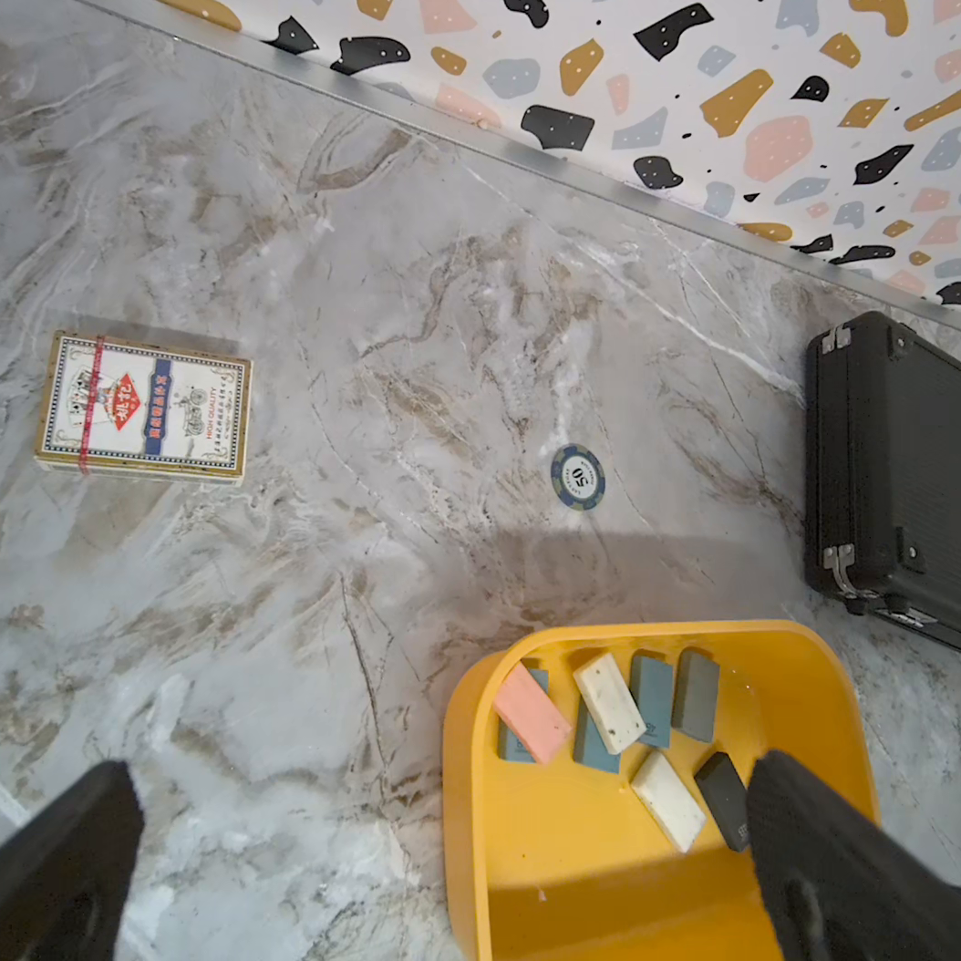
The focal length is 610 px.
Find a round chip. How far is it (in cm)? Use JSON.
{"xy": [578, 475], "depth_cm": 39.4}
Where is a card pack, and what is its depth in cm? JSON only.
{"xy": [144, 405], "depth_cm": 28.9}
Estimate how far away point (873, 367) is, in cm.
45.3
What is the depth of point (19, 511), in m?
0.275
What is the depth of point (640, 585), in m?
0.394
